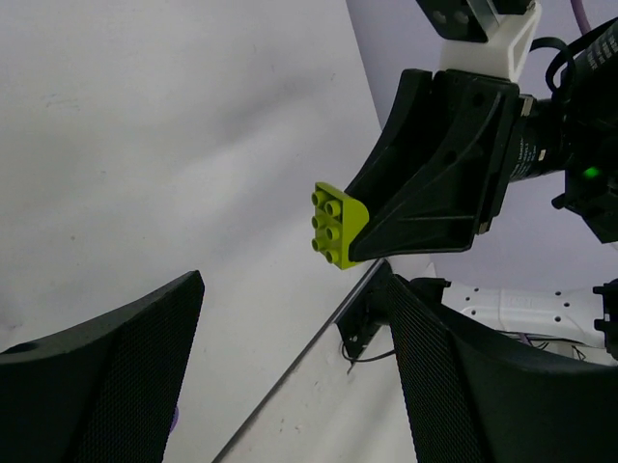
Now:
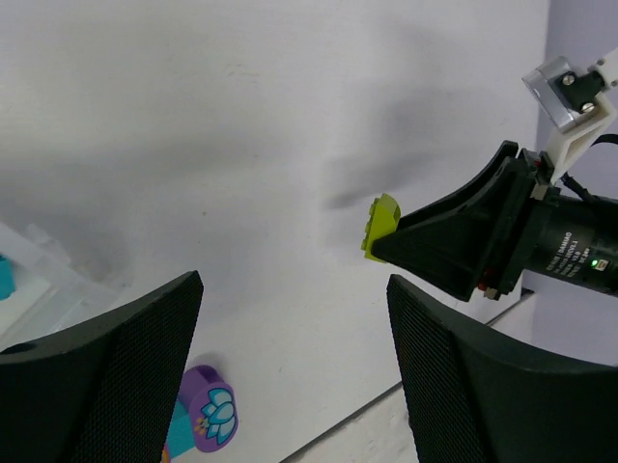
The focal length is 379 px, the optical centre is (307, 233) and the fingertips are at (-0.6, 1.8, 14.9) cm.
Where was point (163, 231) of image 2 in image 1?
[37, 266]
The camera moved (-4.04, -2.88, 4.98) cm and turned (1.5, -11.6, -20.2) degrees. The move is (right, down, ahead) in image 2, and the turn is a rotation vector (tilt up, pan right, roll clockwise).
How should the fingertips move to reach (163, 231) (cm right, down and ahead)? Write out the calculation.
In image 1: (37, 266)
Lens distortion: small
With the camera's turn undone = (37, 266) rotated by (-1.5, 11.6, 20.2) degrees = (141, 199)
Disparity in y = 199 - 231 = -32 px
Pixels from centre = 199 - 233 = -34 px
Depth = (focal length * move down - pixels from centre * move ahead) / disparity = (379 * (-2.88) - (-34) * 4.98) / (-32) = (-1091.52 - (-169.32)) / (-32) = -922.2 / (-32) = 28.8 cm
Right of the camera = (x - centre x) * depth / focal length = (163 - 307) * 28.8 / 379 = -10.9 cm
Down from the camera = (y - centre y) * depth / focal length = (231 - 233) * 28.8 / 379 = -0.2 cm
From the fingertips = (right, down, depth) - fingertips = (-10.9, -0.2, 28.8) - (-0.6, 1.8, 14.9) = (-10.3, -2.0, 13.9) cm
Between the fingers? no
